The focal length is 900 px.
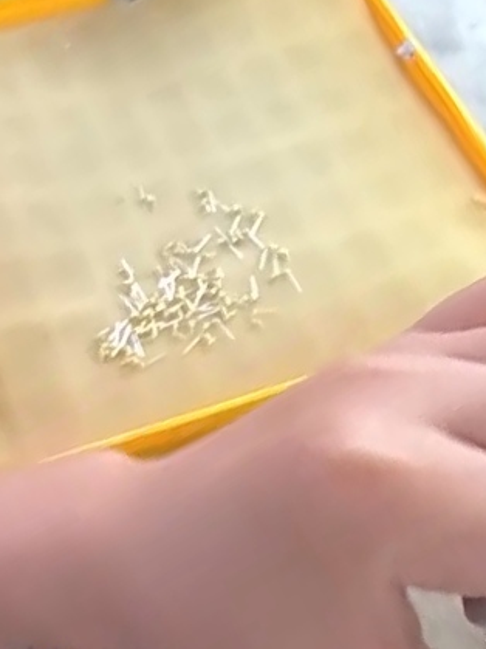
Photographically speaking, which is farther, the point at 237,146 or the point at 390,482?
the point at 237,146

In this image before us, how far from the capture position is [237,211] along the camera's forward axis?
16.04 inches

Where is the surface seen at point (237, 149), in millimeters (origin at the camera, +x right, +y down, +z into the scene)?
(-3, -82, 432)

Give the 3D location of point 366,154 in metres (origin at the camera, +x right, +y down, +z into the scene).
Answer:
(0.058, -0.080, 0.432)

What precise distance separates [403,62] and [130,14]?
0.486 feet

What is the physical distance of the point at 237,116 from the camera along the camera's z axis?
443 mm

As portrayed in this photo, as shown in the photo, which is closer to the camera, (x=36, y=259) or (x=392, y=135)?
(x=36, y=259)

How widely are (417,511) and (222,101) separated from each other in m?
0.343

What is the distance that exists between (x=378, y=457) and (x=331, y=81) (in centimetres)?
34.7

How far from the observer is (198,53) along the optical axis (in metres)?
0.470

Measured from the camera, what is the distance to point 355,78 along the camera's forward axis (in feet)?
1.499

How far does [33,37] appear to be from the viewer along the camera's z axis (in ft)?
1.564

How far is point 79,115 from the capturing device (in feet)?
1.442

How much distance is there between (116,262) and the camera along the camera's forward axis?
1.270ft

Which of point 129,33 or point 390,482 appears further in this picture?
point 129,33

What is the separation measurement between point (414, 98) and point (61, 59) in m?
0.180

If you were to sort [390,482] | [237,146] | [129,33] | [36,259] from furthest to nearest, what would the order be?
[129,33] > [237,146] > [36,259] > [390,482]

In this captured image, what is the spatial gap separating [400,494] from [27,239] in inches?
11.39

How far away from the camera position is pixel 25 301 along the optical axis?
37.0 cm

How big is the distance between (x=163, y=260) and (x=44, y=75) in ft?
0.440

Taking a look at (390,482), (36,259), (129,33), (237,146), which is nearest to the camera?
(390,482)

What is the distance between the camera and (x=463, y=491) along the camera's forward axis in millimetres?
136

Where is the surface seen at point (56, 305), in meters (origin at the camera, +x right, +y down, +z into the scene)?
(-0.077, -0.007, 0.371)
